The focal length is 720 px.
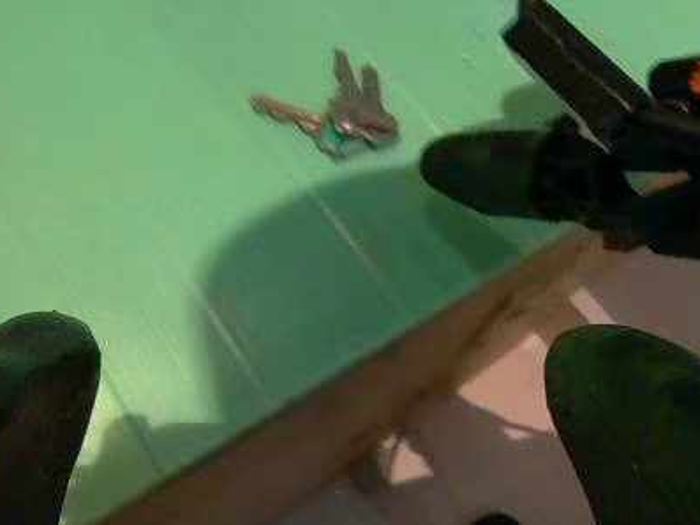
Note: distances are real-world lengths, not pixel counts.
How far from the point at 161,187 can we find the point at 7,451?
0.215 metres

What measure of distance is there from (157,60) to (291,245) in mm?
101

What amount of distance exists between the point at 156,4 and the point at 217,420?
18.5 cm

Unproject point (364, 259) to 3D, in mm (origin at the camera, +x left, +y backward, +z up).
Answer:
(-5, -276, 1)

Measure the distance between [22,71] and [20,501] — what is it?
25.8 centimetres

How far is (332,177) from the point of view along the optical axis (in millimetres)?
287

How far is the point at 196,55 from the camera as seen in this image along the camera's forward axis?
30.1 cm

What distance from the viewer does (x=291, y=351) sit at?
0.256m

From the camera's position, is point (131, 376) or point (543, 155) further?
point (131, 376)

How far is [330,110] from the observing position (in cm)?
29.8

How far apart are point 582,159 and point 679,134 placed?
4.8 cm

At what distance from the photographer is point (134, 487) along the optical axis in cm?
22.7

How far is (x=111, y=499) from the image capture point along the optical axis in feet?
0.734

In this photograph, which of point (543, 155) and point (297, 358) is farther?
point (297, 358)

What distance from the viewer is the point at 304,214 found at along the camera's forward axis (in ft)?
0.914

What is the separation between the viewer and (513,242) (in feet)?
0.948

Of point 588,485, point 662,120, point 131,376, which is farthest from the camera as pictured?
point 131,376

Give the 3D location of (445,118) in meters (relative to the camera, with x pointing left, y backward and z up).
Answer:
(-0.039, -0.309, 0.060)

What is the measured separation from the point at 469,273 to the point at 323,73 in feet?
0.345

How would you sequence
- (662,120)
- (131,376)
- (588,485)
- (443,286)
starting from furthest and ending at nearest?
1. (443,286)
2. (131,376)
3. (662,120)
4. (588,485)

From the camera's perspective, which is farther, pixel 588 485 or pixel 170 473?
pixel 170 473

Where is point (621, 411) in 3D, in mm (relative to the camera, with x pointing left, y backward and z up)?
(-31, -87, -17)

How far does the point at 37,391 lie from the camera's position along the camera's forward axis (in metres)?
0.074
